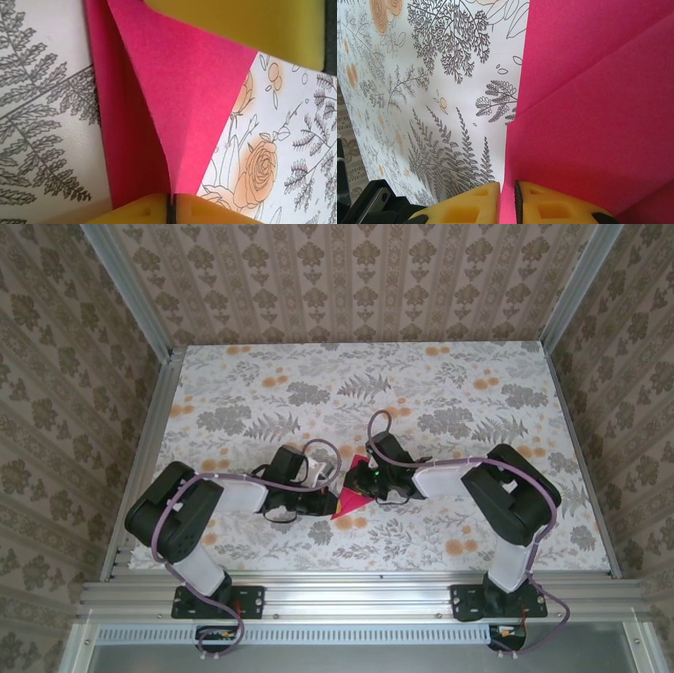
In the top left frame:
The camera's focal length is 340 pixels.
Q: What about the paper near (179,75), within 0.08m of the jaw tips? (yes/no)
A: Yes.
